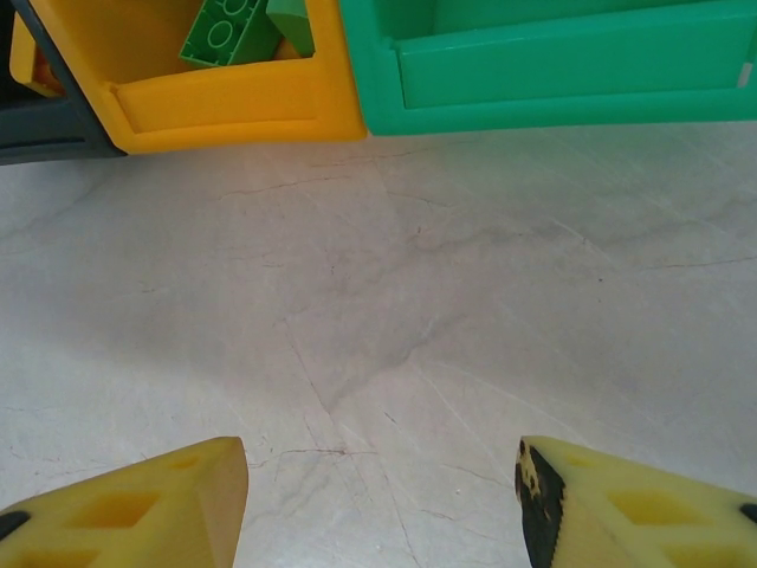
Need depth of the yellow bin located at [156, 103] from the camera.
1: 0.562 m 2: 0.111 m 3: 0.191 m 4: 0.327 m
3

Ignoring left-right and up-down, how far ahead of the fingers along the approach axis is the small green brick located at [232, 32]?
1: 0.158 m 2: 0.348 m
1

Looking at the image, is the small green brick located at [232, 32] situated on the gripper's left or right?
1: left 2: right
1

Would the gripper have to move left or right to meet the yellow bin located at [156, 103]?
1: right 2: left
2

